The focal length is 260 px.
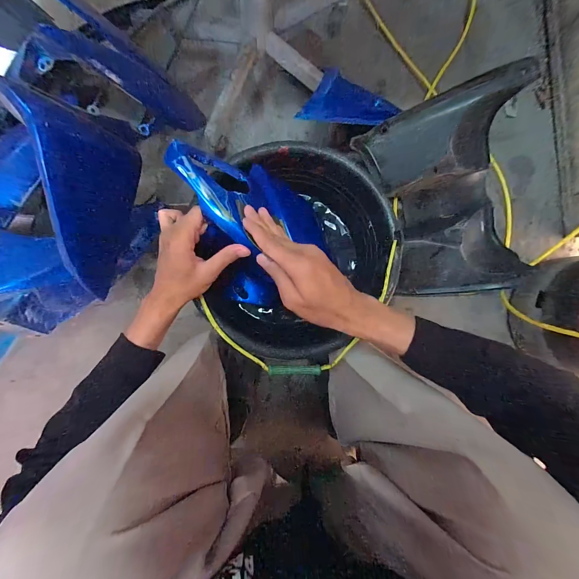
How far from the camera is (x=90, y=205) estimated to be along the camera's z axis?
1.402 ft

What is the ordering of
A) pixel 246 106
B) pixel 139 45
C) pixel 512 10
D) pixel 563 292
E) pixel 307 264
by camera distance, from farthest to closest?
pixel 512 10, pixel 246 106, pixel 563 292, pixel 139 45, pixel 307 264

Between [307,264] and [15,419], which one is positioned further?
[15,419]

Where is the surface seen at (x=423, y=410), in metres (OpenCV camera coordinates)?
(0.135, 0.122, 0.275)

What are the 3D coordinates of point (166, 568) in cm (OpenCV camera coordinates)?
(-8.1, 18.3, 17.6)

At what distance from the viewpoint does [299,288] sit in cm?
28.3

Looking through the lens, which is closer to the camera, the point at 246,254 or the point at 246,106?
the point at 246,254

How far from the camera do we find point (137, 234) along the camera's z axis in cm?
51.9

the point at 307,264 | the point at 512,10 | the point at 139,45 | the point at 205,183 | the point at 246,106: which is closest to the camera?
the point at 307,264

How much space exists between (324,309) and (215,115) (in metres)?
0.487

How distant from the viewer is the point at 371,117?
1.857 ft

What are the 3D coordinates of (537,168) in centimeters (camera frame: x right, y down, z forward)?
(67.8, -33.3, 73.7)

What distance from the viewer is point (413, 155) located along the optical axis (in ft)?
1.895

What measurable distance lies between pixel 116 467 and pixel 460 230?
2.365 ft

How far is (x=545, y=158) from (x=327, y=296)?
864mm

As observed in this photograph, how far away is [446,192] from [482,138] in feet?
0.414

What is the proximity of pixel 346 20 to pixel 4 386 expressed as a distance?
123.5 cm

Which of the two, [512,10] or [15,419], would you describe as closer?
[15,419]

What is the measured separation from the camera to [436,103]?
526 millimetres

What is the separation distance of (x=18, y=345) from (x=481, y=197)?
1.137 metres

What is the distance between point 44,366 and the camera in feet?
2.081

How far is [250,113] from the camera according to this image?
26.48 inches

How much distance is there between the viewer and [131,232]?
0.506 metres
